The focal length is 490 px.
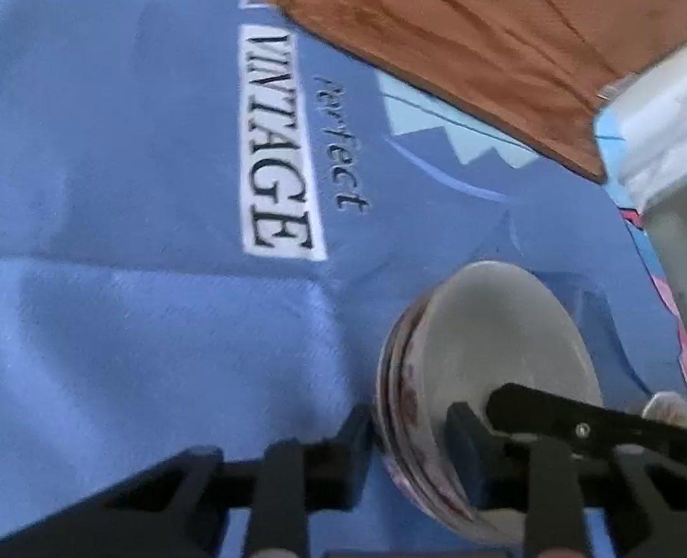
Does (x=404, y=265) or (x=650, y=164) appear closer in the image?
(x=404, y=265)

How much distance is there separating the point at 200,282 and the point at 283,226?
0.155 feet

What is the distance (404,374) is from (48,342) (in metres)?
0.105

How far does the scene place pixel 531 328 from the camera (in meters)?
0.165

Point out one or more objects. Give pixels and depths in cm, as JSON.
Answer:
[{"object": "blue tablecloth", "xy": [79, 247], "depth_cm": 14.7}]

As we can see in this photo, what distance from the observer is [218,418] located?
0.143 m

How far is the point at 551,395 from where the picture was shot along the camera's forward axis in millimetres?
135

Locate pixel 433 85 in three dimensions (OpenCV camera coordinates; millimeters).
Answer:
(61, -140, 329)

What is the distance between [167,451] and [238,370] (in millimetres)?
36

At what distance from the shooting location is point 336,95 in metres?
0.264

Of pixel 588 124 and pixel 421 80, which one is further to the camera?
pixel 588 124

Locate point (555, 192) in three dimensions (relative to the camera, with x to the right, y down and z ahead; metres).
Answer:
(0.161, -0.068, 0.348)

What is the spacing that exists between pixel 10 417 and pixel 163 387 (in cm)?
5.0

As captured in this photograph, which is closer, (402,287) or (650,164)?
(402,287)

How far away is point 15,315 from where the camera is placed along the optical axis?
124 mm

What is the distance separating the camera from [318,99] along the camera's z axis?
0.253 meters

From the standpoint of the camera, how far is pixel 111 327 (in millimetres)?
140

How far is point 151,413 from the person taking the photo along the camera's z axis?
0.134 m
